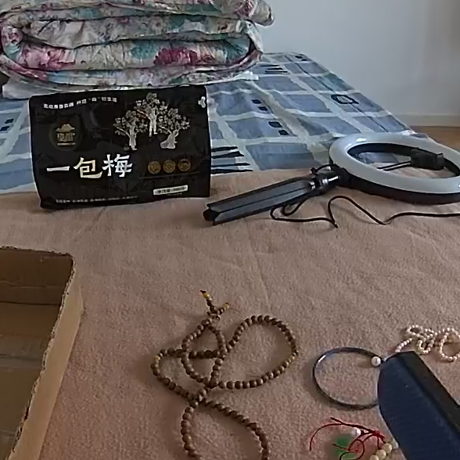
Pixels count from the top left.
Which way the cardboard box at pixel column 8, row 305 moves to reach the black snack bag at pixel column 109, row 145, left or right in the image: right.
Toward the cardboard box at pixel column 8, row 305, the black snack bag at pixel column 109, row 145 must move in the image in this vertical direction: down.
